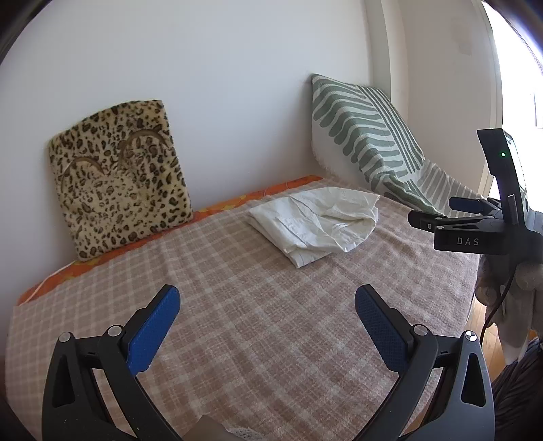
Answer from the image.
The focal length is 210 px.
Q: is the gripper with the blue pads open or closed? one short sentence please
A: the gripper is open.
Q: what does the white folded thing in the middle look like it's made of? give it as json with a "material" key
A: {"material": "fabric"}
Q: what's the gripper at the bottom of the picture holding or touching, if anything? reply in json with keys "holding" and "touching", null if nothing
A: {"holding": null, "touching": null}
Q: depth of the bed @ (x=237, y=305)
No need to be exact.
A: 28 centimeters.
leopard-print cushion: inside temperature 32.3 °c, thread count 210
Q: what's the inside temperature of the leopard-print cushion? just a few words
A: 32.3 °c
